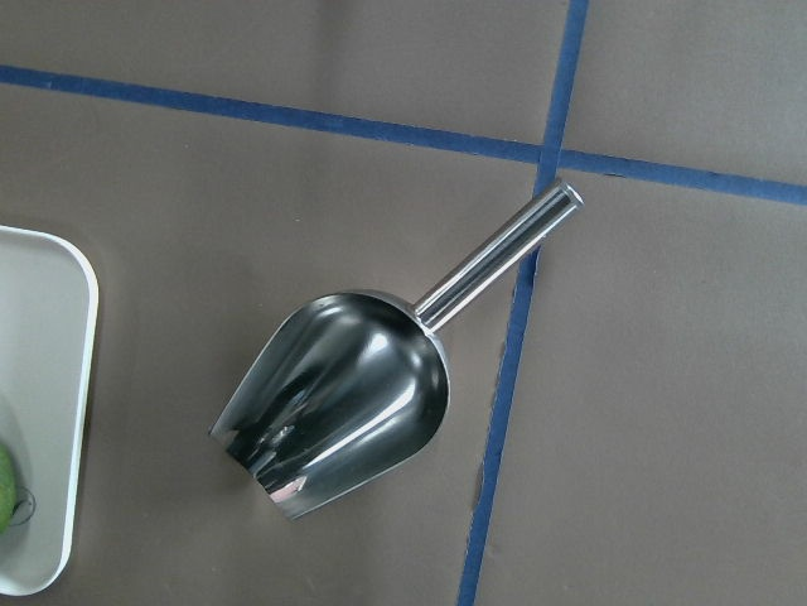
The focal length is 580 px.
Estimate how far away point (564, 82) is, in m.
0.32
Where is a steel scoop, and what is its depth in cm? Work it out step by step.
Position in the image: (342, 405)
Edge pixels: (253, 477), (569, 184)
Span in the image = √((569 − 253)² + (477 − 184)²) = 431 px
Physical span ≈ 23.6 cm
Depth = focal length × physical span / span in the image = 580 × 23.6 / 431 = 31.8 cm
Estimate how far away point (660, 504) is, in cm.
33.5
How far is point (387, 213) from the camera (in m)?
0.33
